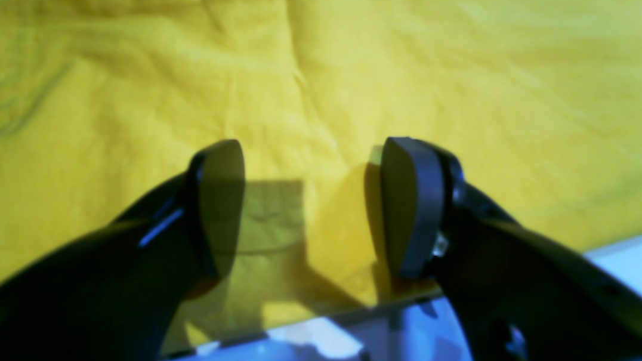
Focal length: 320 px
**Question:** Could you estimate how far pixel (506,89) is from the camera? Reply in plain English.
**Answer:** The z-distance from the camera to pixel (506,89) is 13.3 centimeters.

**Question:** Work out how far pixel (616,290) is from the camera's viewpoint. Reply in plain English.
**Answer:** From where the picture was taken, pixel (616,290) is about 5.1 centimeters away.

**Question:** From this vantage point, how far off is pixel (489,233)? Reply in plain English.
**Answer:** Pixel (489,233) sits 7.0 centimeters from the camera.

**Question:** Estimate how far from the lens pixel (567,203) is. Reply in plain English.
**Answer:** The range from the camera to pixel (567,203) is 10.8 centimeters.

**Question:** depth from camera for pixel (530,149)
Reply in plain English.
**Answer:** The camera is separated from pixel (530,149) by 11.8 centimeters.

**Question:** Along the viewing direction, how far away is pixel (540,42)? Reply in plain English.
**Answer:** Looking through the camera, pixel (540,42) is about 13.8 centimeters away.

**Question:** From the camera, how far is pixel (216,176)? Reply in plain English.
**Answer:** The z-distance from the camera to pixel (216,176) is 9.1 centimeters.

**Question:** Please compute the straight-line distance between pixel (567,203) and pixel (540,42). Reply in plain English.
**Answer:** The segment joining pixel (567,203) and pixel (540,42) has a length of 7.4 centimeters.

